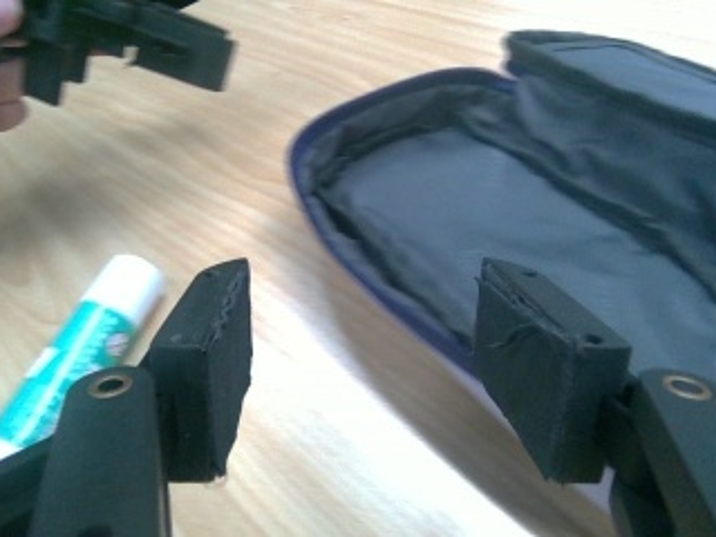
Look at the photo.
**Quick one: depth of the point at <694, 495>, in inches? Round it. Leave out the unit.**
2

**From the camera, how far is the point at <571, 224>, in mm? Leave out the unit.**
210

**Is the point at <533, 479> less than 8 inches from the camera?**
Yes

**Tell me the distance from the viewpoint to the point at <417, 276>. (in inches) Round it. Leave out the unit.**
8

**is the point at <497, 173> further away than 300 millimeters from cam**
No

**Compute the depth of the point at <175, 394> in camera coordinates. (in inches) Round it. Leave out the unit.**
3

